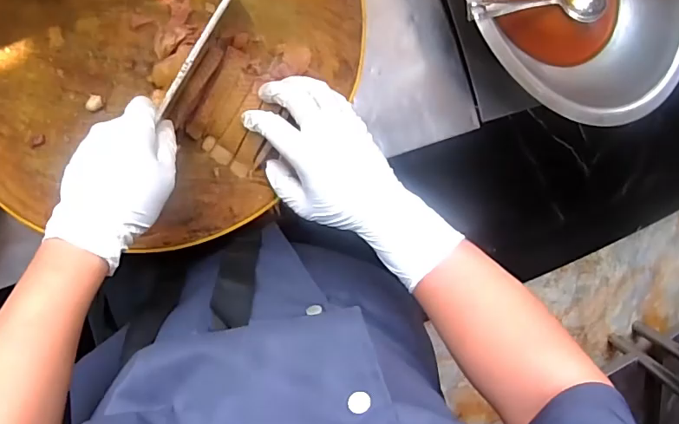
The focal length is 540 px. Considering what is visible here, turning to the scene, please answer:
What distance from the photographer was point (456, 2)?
2.010 ft

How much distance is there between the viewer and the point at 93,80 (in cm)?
48.7

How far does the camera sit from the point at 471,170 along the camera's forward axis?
1.511 m

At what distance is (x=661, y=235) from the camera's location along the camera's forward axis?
5.522 feet

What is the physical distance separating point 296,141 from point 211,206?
124mm

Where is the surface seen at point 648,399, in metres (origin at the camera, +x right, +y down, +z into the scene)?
(1.125, 0.634, 1.582)

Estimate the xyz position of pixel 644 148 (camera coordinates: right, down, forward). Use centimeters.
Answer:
(101.1, -20.5, 154.2)

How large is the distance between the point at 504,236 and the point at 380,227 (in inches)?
46.10

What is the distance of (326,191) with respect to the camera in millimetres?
467

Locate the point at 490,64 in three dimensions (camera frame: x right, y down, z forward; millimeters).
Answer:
(195, -182, 639)

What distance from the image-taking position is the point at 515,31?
25.99 inches

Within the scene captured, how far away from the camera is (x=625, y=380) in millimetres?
1559

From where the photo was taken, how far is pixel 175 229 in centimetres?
52.7

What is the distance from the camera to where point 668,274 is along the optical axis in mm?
1715

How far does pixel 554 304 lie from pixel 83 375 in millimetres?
1453
